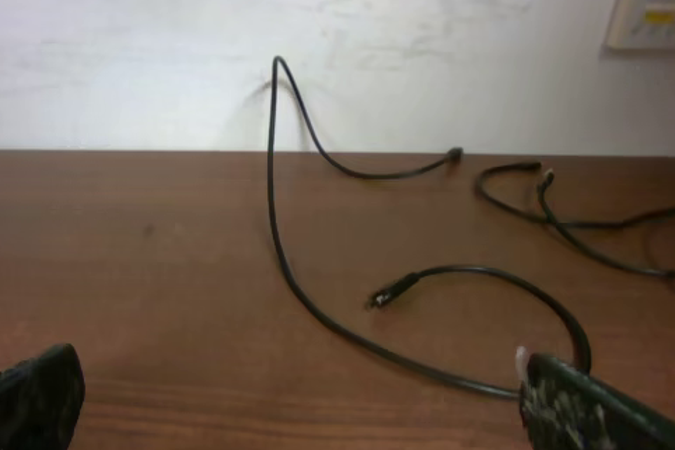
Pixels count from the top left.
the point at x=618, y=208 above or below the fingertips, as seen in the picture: above
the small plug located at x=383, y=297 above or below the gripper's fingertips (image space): above
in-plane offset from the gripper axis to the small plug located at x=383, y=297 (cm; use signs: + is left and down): [-5.9, 14.2]
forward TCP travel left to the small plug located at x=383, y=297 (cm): 22.1
